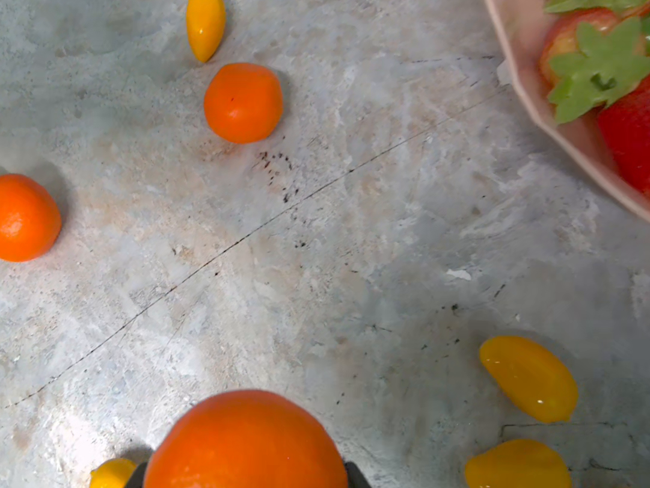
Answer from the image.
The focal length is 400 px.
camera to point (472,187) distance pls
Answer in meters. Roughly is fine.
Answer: Roughly 0.24 meters.
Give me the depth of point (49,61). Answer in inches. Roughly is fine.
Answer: Looks like 9 inches.
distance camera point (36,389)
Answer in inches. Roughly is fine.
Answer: Looks like 7 inches.
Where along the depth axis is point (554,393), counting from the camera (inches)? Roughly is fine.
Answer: Its depth is about 8 inches.
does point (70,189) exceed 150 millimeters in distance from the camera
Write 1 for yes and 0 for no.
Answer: 1
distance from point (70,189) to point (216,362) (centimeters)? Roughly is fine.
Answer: I get 13 centimeters.
